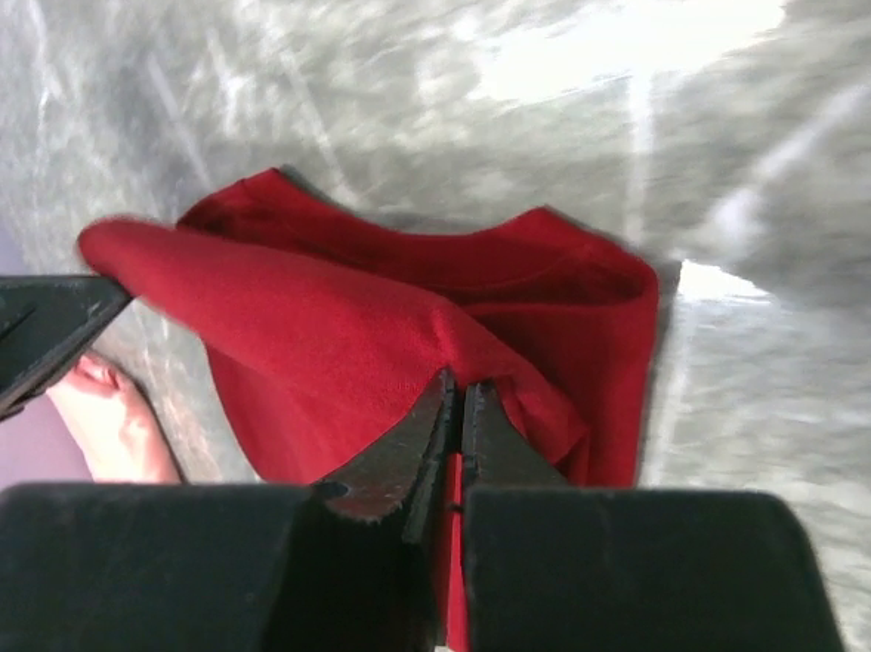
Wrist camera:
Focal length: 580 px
> Lateral offset direction of the red cloth at pixel x=327, y=315 relative to the TCP: left or right?
left
> Is the gripper going to be short of the red cloth at pixel x=327, y=315 even after moving 2 inches in the direction it points? True or false?
False
